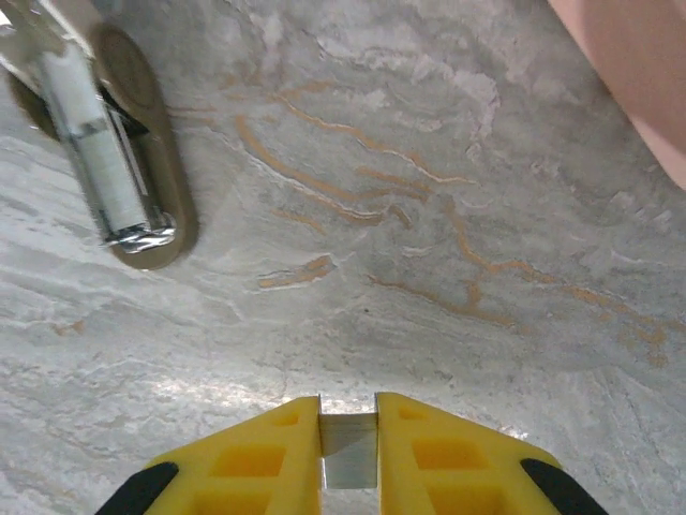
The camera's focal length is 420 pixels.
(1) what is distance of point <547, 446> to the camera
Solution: 124 mm.
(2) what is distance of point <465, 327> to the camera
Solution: 123 mm.
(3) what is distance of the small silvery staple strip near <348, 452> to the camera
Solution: 94 mm.
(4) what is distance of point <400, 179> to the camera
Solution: 121 mm.
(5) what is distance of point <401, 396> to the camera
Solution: 88 mm.
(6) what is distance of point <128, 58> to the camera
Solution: 113 mm.
